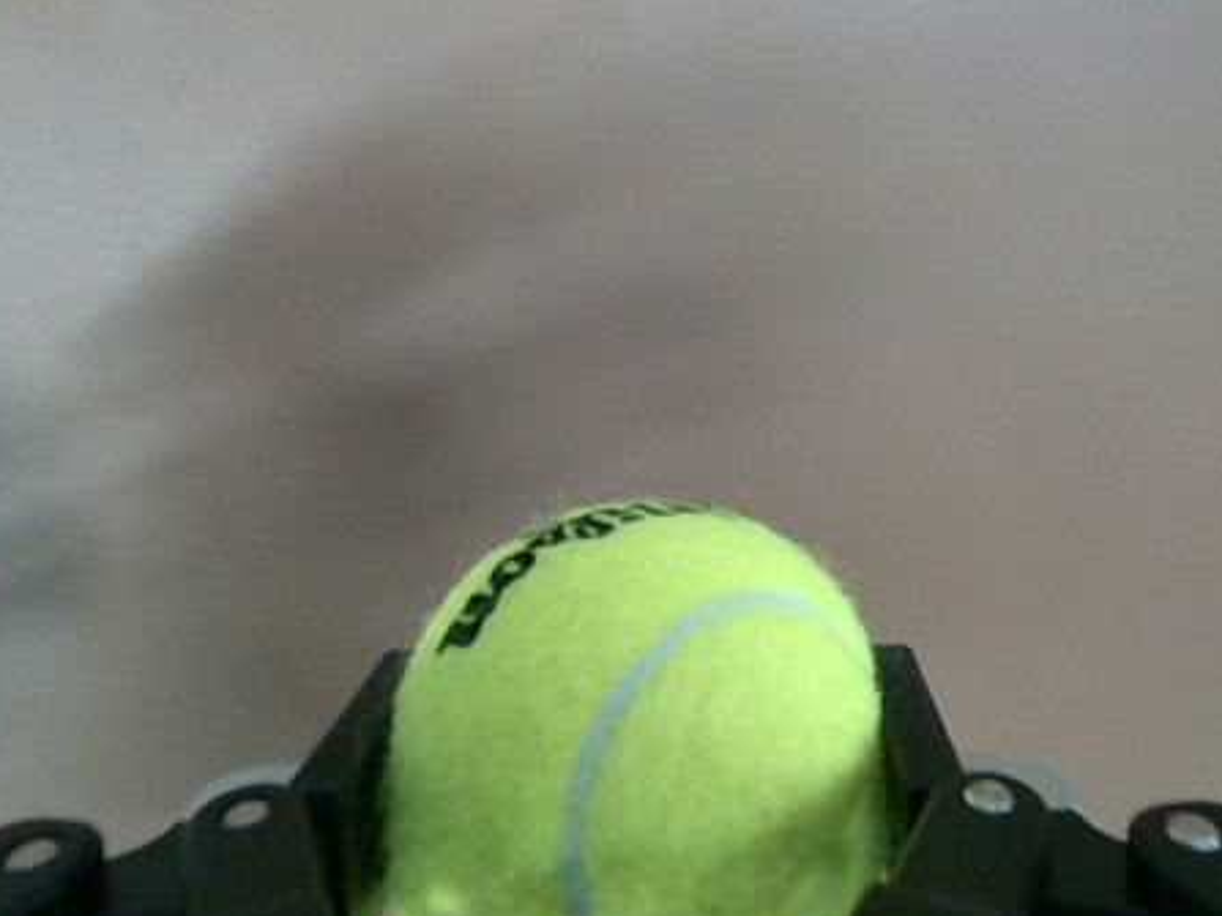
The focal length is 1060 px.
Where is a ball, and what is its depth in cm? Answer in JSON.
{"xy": [635, 728], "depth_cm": 12.0}
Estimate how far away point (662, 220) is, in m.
0.480
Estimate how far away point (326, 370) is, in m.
0.515
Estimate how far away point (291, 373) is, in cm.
51.7
